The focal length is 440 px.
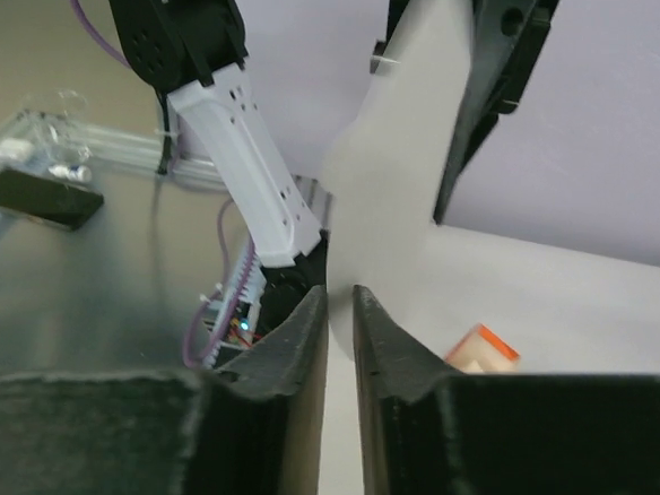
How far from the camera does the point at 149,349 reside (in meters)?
0.526

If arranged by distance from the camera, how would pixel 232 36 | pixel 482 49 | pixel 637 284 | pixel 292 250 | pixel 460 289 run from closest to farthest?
pixel 482 49
pixel 232 36
pixel 292 250
pixel 460 289
pixel 637 284

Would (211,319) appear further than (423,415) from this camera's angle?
Yes

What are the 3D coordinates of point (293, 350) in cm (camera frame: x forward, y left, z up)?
(9.0, 0.7, -2.1)

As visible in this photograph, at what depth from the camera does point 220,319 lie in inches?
22.42

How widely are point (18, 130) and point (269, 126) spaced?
0.416m

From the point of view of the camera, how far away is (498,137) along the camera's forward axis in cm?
70.1

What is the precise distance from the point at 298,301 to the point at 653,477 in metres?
0.459

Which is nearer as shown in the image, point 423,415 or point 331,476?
point 423,415

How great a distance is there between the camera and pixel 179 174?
2.476 ft

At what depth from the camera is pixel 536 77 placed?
2.063 ft

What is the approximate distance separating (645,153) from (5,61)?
3.930 feet

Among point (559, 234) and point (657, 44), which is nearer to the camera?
point (657, 44)

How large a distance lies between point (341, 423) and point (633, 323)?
511mm

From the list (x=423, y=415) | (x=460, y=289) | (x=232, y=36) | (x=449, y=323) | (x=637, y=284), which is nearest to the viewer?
(x=423, y=415)

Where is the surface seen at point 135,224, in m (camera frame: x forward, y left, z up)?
(0.660, 0.288, 0.034)

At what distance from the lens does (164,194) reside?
0.715 metres

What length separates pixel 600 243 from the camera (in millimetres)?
823

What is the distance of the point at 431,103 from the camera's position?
6.83 inches

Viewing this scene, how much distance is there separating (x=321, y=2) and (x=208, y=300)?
42.8cm

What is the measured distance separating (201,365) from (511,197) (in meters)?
0.584

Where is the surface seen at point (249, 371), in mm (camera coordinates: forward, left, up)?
(79, 14, -22)

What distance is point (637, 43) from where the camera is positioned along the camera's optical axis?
1.907 ft
